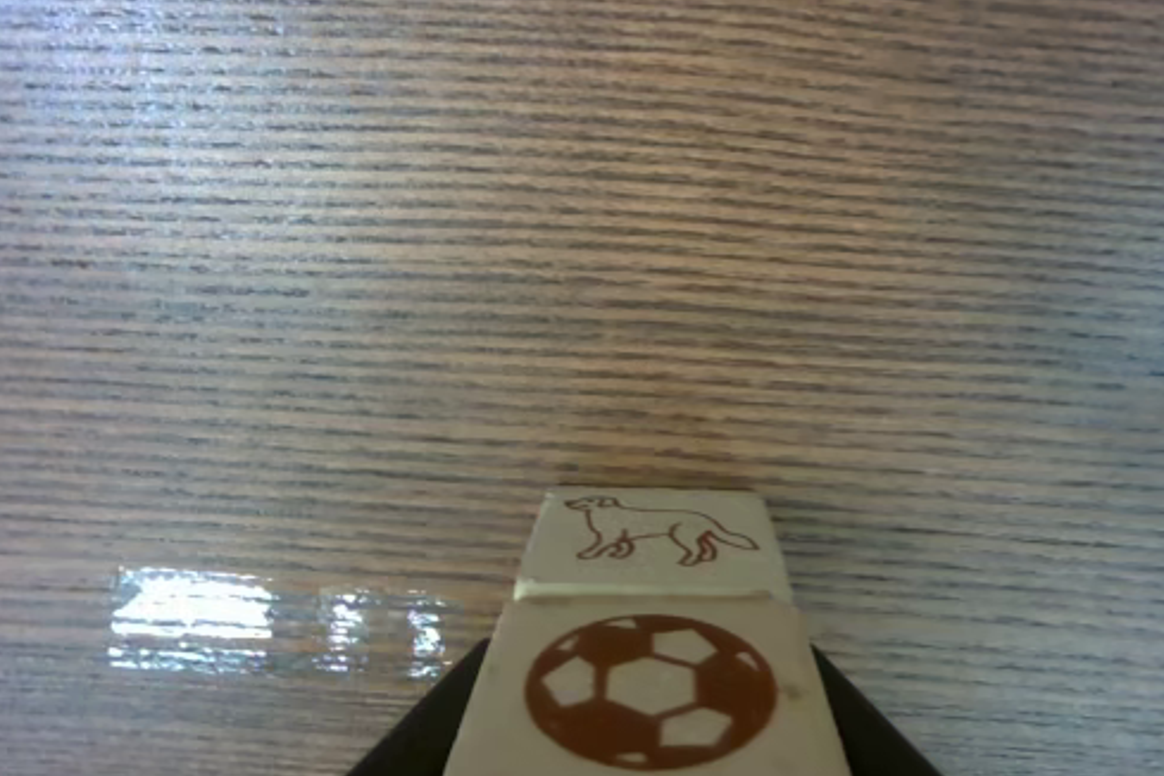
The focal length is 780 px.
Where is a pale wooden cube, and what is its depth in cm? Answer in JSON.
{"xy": [646, 717], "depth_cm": 7.0}
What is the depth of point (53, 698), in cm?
12.4
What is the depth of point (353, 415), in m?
0.11
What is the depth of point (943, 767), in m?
0.12
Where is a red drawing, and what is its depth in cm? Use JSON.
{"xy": [620, 524], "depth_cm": 10.3}
